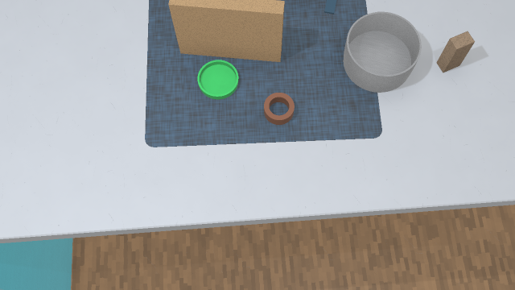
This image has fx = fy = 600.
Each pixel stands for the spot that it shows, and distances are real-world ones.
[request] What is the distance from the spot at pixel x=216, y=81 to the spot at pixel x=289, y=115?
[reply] about 13.5cm
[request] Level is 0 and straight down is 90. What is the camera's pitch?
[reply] about 69 deg
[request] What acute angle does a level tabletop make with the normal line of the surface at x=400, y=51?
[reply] about 90 deg
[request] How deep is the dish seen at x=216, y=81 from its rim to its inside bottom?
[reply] about 0.9cm
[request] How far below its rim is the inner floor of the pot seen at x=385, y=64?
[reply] about 5.0cm
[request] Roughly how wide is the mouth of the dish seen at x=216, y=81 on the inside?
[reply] about 6.0cm
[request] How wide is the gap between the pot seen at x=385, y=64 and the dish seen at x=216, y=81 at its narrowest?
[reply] about 17.4cm
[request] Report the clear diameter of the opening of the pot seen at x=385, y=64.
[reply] about 11.1cm
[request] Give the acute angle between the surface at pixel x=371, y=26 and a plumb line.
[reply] about 3 deg
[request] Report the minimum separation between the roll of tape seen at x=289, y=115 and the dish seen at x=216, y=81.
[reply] about 5.5cm
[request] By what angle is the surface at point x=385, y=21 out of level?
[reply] about 89 deg
